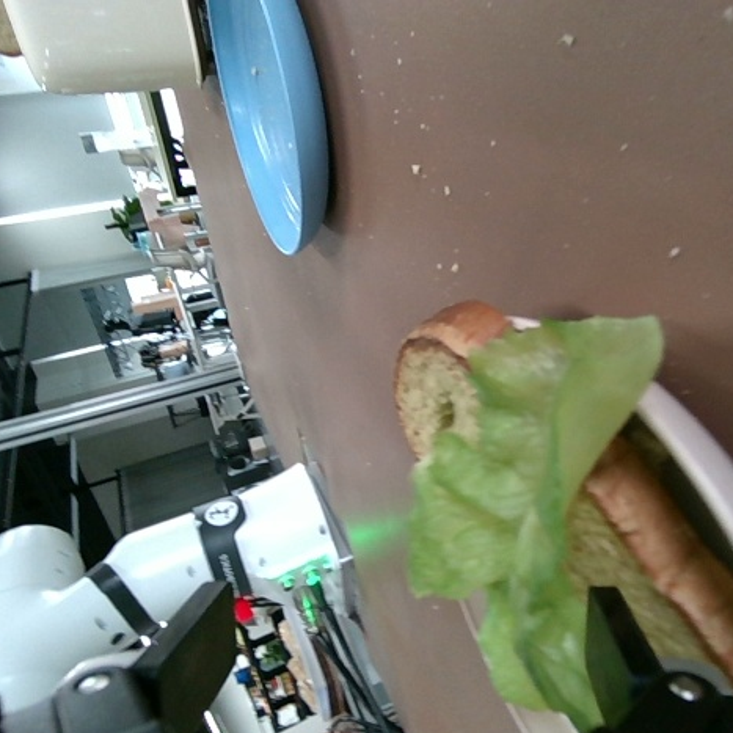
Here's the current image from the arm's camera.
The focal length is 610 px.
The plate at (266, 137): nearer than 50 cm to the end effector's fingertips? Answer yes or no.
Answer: yes
